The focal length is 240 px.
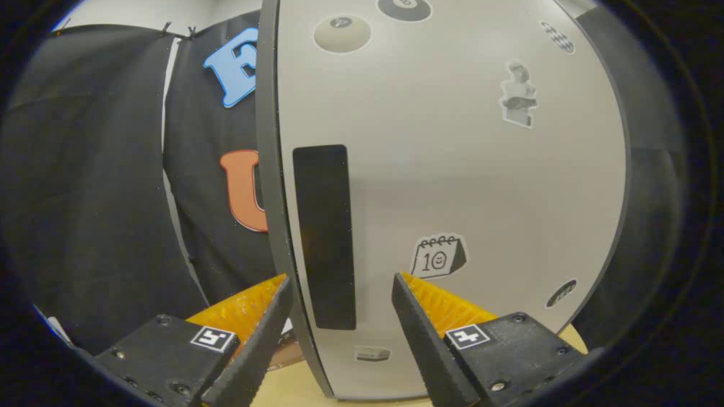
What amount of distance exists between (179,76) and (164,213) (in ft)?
2.420

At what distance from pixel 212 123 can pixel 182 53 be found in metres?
0.598

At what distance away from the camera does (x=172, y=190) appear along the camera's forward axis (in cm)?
75.6

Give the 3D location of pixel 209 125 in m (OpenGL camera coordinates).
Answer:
(-0.583, 0.343, -0.731)

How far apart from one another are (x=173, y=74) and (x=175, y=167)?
56.1 centimetres

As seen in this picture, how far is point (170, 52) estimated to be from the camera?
0.629 m

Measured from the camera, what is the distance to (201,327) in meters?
0.063

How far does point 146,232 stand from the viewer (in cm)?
61.9

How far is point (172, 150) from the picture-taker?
736mm

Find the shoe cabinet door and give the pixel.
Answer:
(444, 162)

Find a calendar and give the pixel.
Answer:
[437, 256]

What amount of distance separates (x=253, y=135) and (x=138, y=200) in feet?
1.815

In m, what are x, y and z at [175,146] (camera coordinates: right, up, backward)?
(-0.774, 0.266, -0.734)

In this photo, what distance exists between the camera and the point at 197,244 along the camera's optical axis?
30.97 inches

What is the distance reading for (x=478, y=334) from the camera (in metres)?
0.069

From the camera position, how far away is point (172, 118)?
2.363ft
